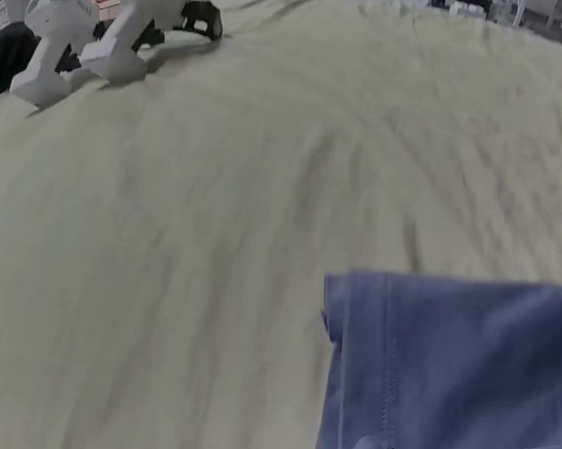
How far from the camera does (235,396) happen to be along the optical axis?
144 millimetres

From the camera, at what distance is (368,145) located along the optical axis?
270 millimetres

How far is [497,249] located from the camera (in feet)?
0.62

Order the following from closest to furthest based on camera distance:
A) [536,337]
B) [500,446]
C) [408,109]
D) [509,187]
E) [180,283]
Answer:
[500,446], [536,337], [180,283], [509,187], [408,109]

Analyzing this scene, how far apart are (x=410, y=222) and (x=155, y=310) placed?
0.16 m

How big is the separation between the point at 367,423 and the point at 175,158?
23.8 centimetres

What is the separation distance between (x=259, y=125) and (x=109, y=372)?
0.22m

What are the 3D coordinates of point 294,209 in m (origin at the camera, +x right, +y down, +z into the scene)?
(0.008, -0.010, 0.223)

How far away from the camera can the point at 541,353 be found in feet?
0.43

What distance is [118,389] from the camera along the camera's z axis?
0.497 ft

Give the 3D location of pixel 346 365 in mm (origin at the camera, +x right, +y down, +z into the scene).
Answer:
(27, 62, 145)

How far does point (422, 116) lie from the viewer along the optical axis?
1.004ft

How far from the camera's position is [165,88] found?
0.40 meters

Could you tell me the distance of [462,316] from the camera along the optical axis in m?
0.15

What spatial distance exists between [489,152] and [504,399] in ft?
0.71

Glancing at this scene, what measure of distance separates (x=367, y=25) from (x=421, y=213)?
1.625 feet

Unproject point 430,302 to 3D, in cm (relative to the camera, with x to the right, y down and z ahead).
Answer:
(7.2, 3.7, 15.7)

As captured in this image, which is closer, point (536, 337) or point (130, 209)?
point (536, 337)

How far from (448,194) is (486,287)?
8.8 centimetres

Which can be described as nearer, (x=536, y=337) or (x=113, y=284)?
(x=536, y=337)

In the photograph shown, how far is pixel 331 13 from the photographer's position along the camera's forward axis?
0.64 metres

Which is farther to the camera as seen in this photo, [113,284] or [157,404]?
[113,284]

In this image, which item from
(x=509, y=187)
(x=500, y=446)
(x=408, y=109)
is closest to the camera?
(x=500, y=446)
